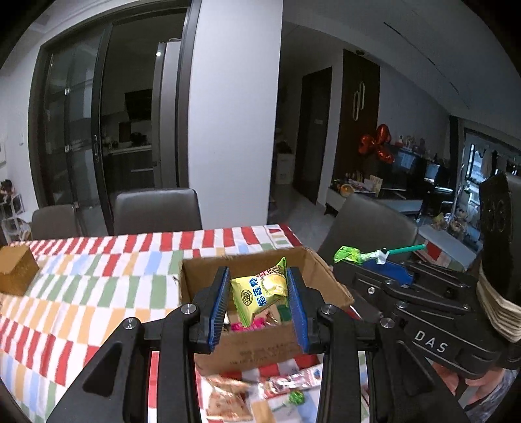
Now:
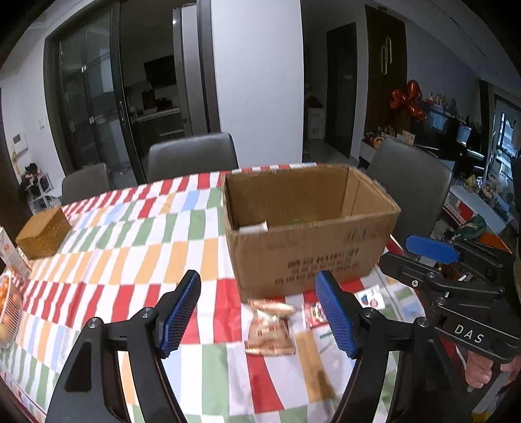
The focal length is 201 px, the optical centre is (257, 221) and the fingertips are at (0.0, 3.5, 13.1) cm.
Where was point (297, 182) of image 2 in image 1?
[254, 266]
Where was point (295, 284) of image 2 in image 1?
[249, 364]
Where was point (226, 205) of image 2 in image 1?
[182, 290]
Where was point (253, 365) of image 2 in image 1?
out of view
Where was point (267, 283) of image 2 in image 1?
[222, 364]
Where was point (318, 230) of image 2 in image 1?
[266, 331]
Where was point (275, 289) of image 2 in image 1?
[231, 367]
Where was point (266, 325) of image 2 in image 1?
[223, 399]
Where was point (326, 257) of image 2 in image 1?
[276, 346]
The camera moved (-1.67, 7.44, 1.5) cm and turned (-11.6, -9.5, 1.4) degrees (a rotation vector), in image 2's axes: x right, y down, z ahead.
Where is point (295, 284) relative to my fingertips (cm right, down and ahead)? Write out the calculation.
Same point in image 1: (249, 364)
Lens distortion: too large to triangulate
Depth ≈ 27.5 cm
Right of the camera ≈ 5.4 cm
Down from the camera ≈ 9.1 cm
From the fingertips = (right, down, depth) − fingertips = (5.4, 9.1, 27.5) − (0.0, 3.5, 13.1) = (5.4, 5.6, 14.4) cm
Between the fingers? no
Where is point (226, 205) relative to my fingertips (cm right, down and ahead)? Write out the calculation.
Same point in image 1: (182, 290)
Lens distortion: too large to triangulate
Depth ≈ 25.4 cm
Right of the camera = (x − centre x) × depth / focal length = (226 − 257) × 25.4 / 201 = -3.9 cm
Down from the camera = (y − centre y) × depth / focal length = (205 − 221) × 25.4 / 201 = -2.0 cm
From the fingertips = (right, down, depth) − fingertips = (-3.9, -2.0, 25.4) − (0.0, 3.5, 13.1) = (-3.9, -5.5, 12.3) cm
Between the fingers? no
